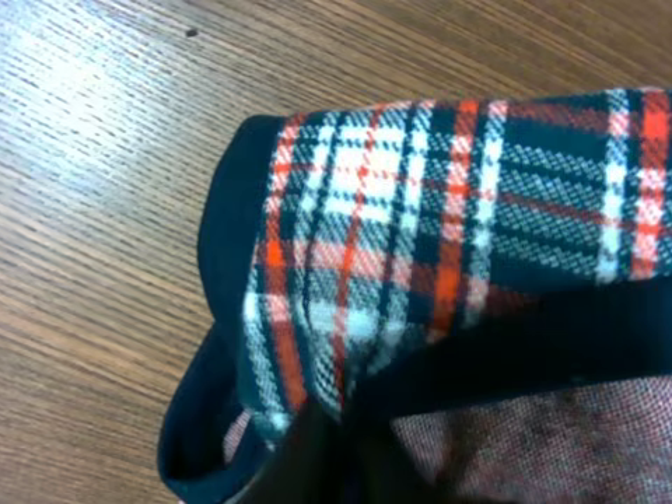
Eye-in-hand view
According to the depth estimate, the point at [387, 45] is 146 mm from the camera.
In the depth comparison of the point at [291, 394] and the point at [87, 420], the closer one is the point at [291, 394].
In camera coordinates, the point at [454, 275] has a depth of 84 mm.
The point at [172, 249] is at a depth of 141 mm.
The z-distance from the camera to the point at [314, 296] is 91 mm.
